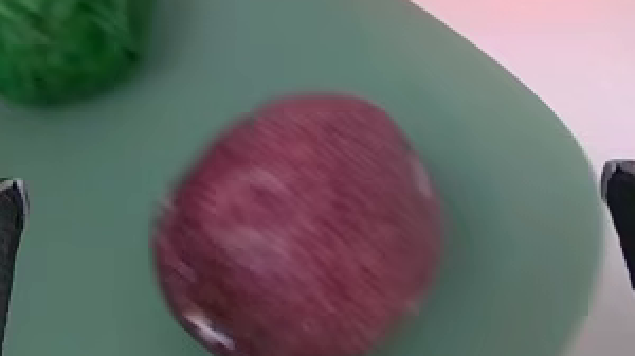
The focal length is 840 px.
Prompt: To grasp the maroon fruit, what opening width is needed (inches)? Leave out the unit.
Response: 2.4

